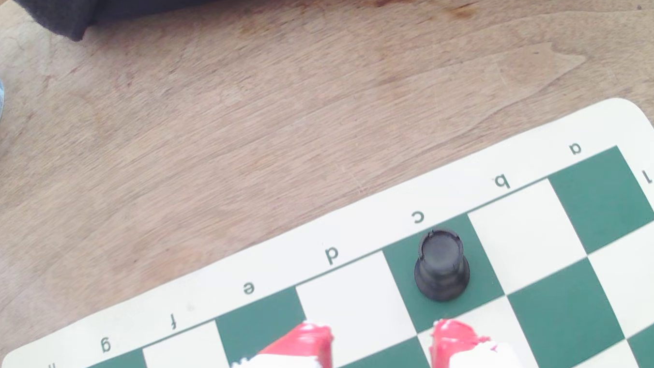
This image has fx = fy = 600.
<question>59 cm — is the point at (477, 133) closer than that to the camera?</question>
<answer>Yes</answer>
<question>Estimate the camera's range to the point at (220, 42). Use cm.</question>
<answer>30.1 cm</answer>
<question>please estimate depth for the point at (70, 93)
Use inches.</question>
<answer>12.4 in</answer>
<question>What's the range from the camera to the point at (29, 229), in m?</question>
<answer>0.282 m</answer>
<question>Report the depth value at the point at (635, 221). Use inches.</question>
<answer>8.6 in</answer>
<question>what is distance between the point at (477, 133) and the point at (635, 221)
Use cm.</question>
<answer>7.9 cm</answer>
